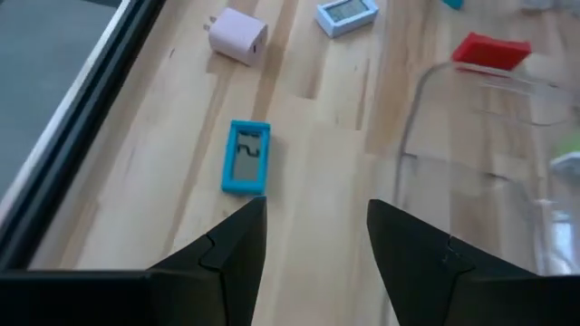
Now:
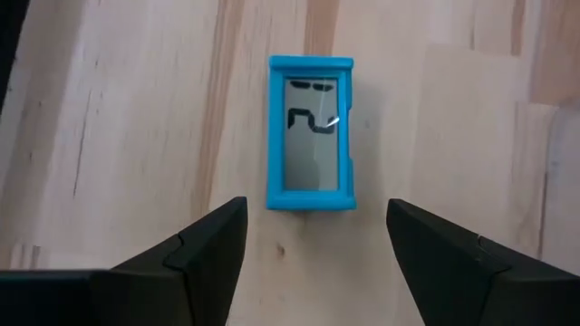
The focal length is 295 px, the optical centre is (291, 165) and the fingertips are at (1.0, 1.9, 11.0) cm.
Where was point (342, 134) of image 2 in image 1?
[261, 157]
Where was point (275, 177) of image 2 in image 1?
[227, 174]
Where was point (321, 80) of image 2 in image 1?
[254, 132]
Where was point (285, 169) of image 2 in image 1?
[233, 171]
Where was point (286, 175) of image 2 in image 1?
[233, 173]
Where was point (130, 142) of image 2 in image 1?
[158, 157]
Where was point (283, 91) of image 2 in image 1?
[236, 135]
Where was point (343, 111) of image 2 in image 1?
[263, 147]
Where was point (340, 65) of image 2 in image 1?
[264, 126]
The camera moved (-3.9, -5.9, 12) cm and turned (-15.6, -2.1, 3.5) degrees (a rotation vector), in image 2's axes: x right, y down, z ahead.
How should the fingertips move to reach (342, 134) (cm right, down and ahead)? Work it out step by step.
Match in image 1: (261, 157)
Lens distortion: small
Without the rotation = (261, 157) rotated by (15.6, 2.1, -3.5) degrees = (268, 76)
Disparity in x = 268 - 342 = -74 px
Pixels from centre = 268 - 291 = -23 px
Depth = (focal length · move right - pixels from centre · move ahead) / disparity = (295 · (-3.9) - (-23) · 12) / (-74) = (-1150.5 - (-276)) / (-74) = -874.5 / (-74) = 11.8 cm
Right of the camera = (x - centre x) · depth / focal length = (342 - 291) · 11.8 / 295 = 2.0 cm
Down from the camera = (y - centre y) · depth / focal length = (134 - 165) · 11.8 / 295 = -1.2 cm
From the fingertips = (right, down, depth) - fingertips = (2.0, -1.2, 11.8) - (1.0, 1.9, 11.0) = (1.0, -3.1, 0.8) cm
Between the fingers? no
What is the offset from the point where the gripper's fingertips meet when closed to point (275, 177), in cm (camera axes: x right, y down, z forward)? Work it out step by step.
Match in image 1: (227, 174)
Lens distortion: small
Without the rotation = (227, 174) rotated by (15.6, 2.1, -3.5) degrees = (235, 96)
Disparity in y = 96 - 177 = -81 px
Pixels from centre = 96 - 165 = -69 px
Depth = (focal length · move down - pixels from centre · move ahead) / disparity = (295 · (-5.9) - (-69) · 12) / (-81) = (-1740.5 - (-828)) / (-81) = -912.5 / (-81) = 11.3 cm
Right of the camera = (x - centre x) · depth / focal length = (275 - 291) · 11.3 / 295 = -0.6 cm
Down from the camera = (y - centre y) · depth / focal length = (177 - 165) · 11.3 / 295 = 0.5 cm
From the fingertips = (right, down, depth) - fingertips = (-0.6, 0.5, 11.3) - (1.0, 1.9, 11.0) = (-1.6, -1.4, 0.3) cm
Between the fingers? maybe
